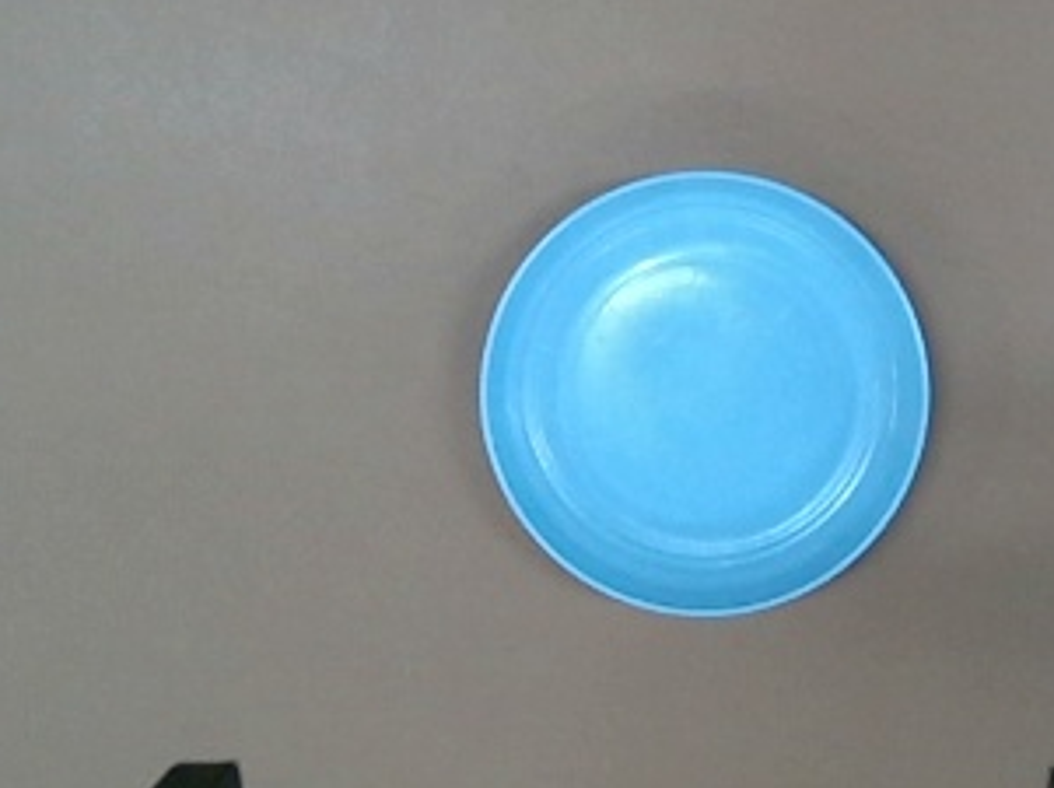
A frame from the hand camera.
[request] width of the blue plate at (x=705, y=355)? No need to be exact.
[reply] 20 centimetres
